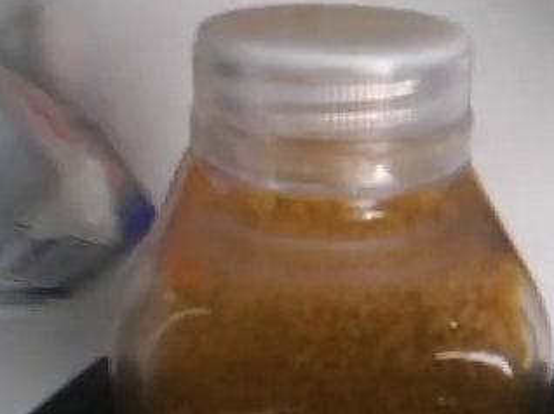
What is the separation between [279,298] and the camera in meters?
0.090

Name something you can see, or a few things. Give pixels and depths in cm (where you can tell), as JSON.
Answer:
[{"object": "bottle", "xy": [330, 366], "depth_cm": 8.9}, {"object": "cap", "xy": [333, 61]}]

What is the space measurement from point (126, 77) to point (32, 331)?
9.0 cm

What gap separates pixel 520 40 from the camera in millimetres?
293

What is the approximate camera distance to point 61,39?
0.975ft

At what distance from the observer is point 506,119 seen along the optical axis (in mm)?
290

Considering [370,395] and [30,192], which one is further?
[30,192]

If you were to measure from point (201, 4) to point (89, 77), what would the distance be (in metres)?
0.046

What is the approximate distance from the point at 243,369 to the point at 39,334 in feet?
0.684

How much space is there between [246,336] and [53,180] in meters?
0.097

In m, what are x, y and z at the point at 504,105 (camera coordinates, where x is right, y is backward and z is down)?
(0.078, -0.291, -0.035)

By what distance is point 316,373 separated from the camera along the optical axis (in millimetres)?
89

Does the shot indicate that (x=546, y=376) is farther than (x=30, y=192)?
No

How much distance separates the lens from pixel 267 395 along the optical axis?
89mm

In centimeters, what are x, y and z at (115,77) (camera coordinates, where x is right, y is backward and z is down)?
(-5.4, -29.5, -4.4)

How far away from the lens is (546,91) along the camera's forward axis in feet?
0.954

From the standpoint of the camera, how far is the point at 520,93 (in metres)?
0.291
